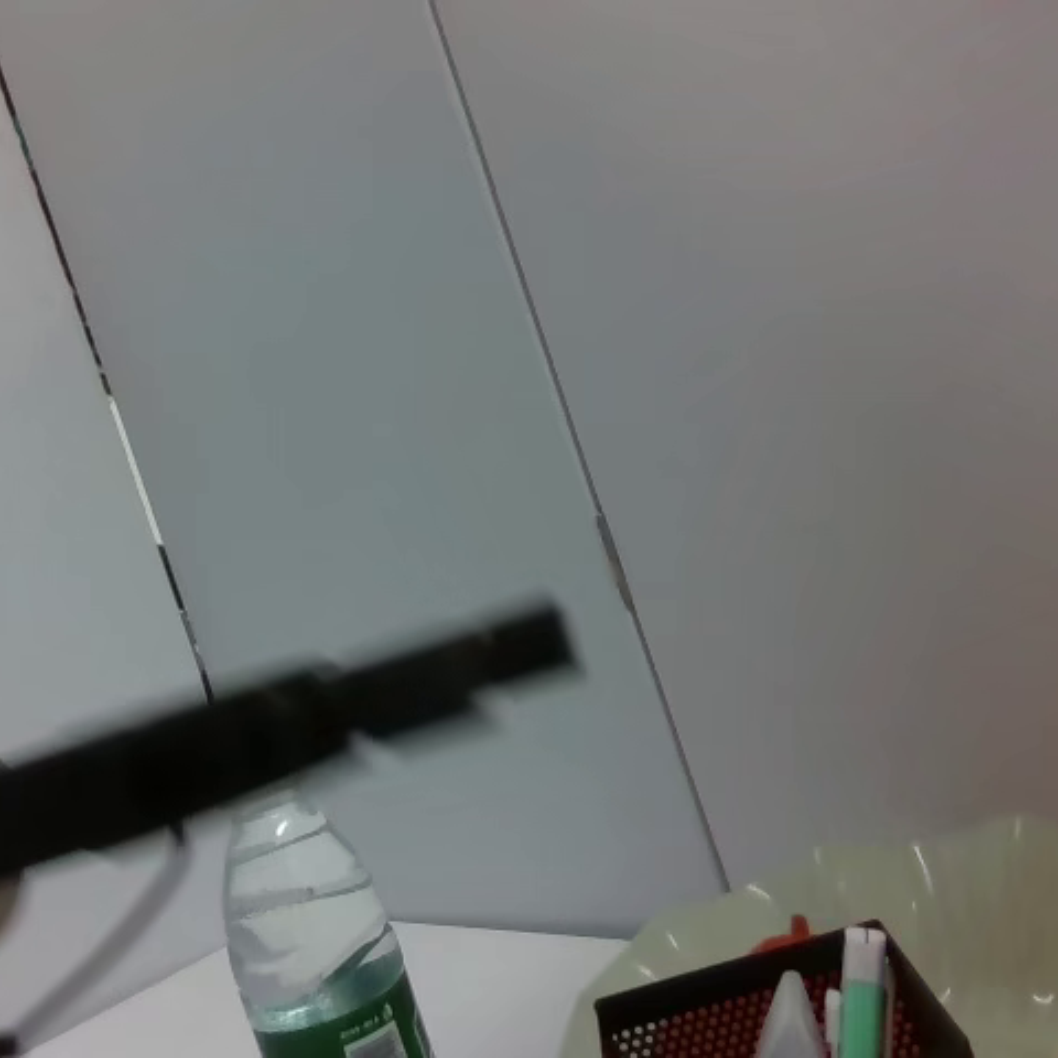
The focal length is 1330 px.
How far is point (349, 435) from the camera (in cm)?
74.8
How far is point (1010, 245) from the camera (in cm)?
45.4
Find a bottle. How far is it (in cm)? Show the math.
Position in the image: (307, 935)
Opposite edges: (229, 962), (387, 915)
Apparent span = √((387 - 229)² + (962 - 915)²) = 165 px
Real span ≈ 5.9 cm
Distance from the camera = focal length × real span / apparent span = 1330 × 5.9 / 165 = 47.6 cm
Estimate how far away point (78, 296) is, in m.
0.93
